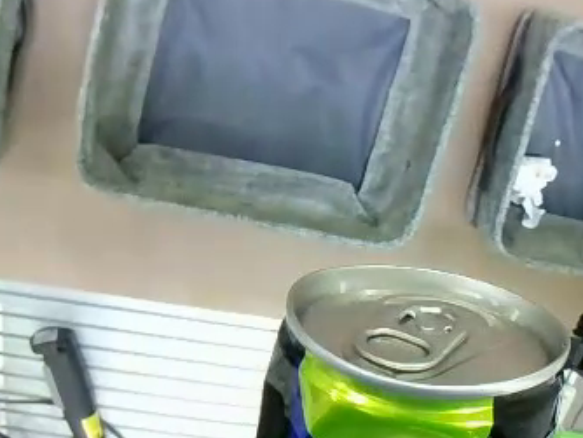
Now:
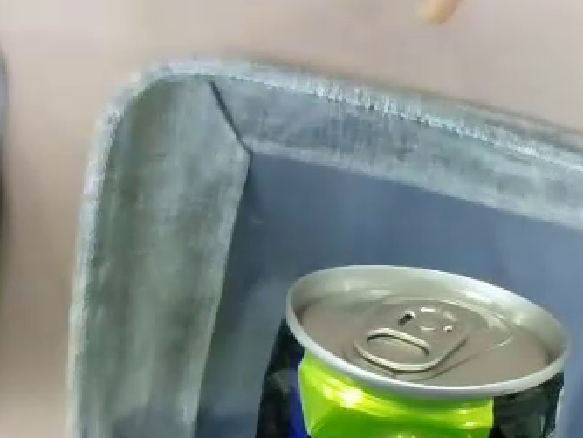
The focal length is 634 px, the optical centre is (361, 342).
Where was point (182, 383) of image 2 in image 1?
[132, 99]
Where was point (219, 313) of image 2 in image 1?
[156, 58]
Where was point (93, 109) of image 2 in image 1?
out of view
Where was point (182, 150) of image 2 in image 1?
out of view
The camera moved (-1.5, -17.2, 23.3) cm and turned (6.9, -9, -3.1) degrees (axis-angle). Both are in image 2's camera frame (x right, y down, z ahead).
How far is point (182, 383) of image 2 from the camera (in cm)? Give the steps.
In image 1: (132, 99)
Lens distortion: too large to triangulate
Depth by eye ≈ 30.2 cm
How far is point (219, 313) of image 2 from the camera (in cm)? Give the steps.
In image 1: (156, 58)
Lens distortion: too large to triangulate
Depth by eye ≈ 29.2 cm
